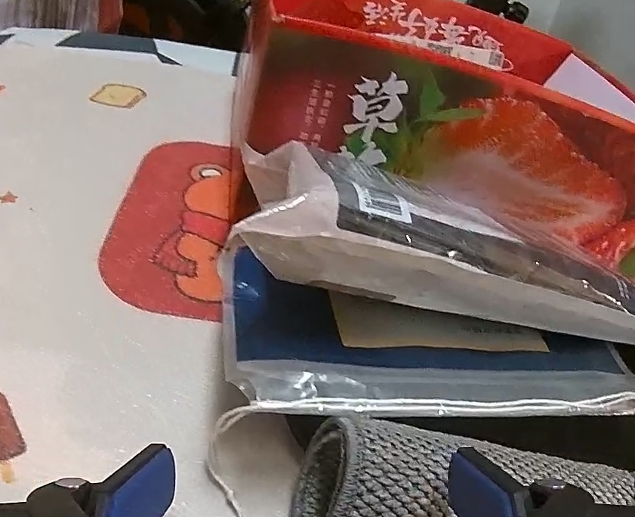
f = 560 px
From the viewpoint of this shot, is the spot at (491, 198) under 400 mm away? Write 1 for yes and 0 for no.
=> 1
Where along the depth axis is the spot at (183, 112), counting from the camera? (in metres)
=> 0.439
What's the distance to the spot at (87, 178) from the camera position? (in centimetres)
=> 33.9
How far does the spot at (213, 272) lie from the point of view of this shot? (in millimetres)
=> 299
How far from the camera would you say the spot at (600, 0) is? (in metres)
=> 1.007
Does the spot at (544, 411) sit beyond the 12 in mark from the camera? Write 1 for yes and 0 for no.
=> 0
